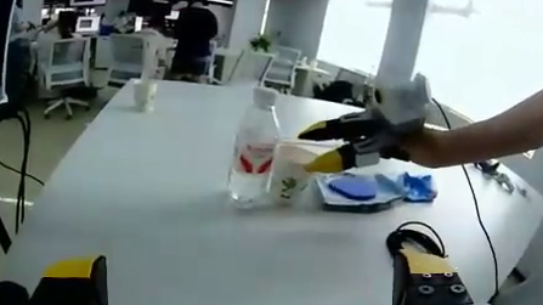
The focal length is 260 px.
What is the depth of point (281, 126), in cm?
77.4
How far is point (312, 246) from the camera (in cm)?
32.5
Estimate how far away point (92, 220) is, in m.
0.287
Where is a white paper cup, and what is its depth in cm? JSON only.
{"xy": [146, 89], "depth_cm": 66.2}
